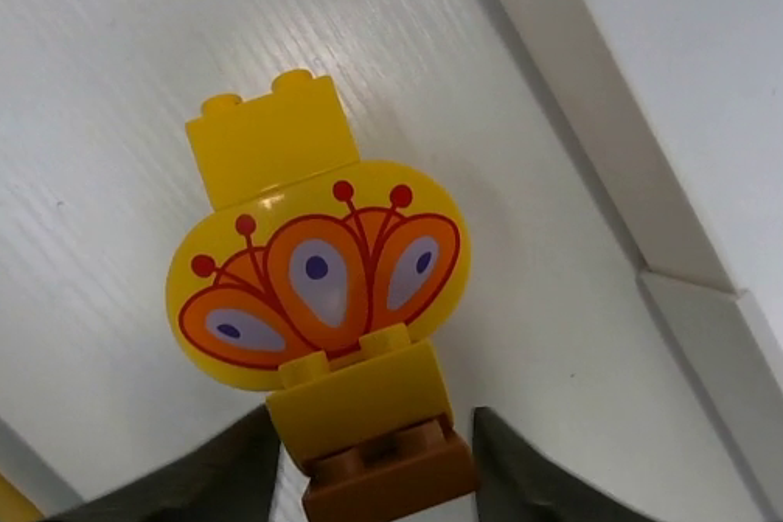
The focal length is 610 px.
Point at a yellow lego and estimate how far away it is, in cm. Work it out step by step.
Pixel: (309, 291)
Edges: (255, 99), (403, 513)
Size in pixels = √((403 - 255)² + (513 - 99)²) = 440 px
Actual size ≈ 8.7 cm
Depth = focal length · actual size / size in pixels = 610 · 8.7 / 440 = 12.1 cm
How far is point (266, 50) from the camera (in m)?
0.147
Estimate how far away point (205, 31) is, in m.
0.145
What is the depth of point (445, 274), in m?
0.126
